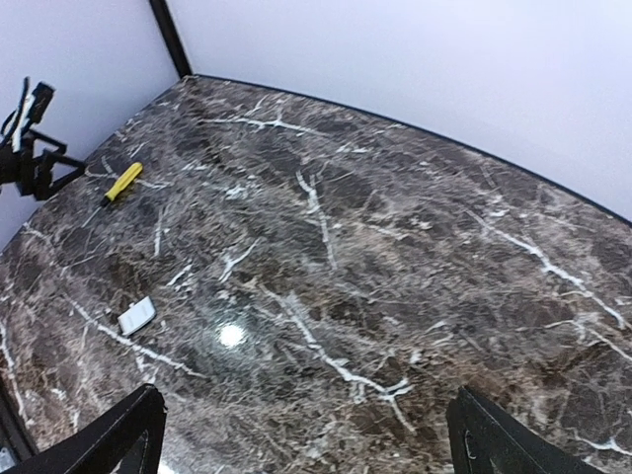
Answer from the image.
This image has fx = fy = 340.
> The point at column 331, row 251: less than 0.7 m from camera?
Yes
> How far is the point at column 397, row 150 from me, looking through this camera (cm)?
About 48.1 cm
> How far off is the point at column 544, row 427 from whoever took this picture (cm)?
About 24.6 cm
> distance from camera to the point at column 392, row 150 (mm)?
About 483 mm
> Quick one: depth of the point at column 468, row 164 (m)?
About 0.450 m
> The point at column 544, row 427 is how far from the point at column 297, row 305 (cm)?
About 30.1 cm
